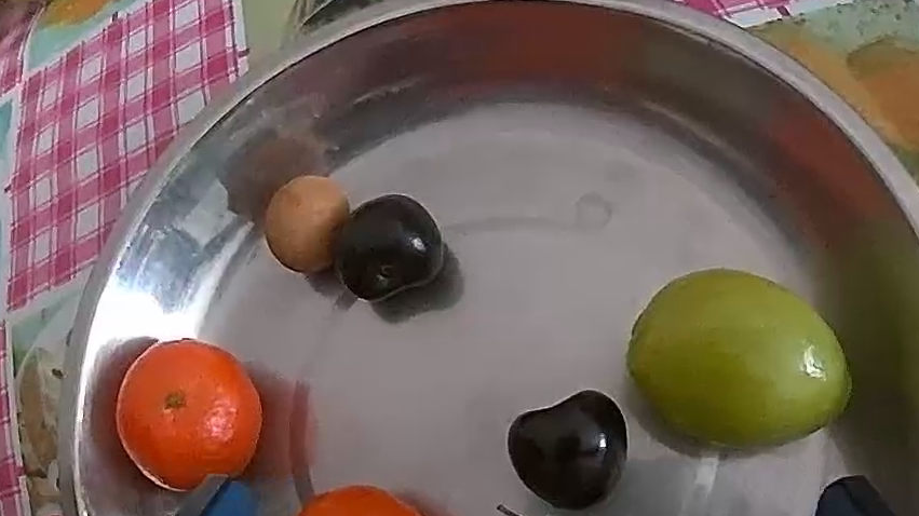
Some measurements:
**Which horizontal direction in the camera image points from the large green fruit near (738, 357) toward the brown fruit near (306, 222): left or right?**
Left

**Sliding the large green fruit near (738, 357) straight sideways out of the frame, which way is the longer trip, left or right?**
Left

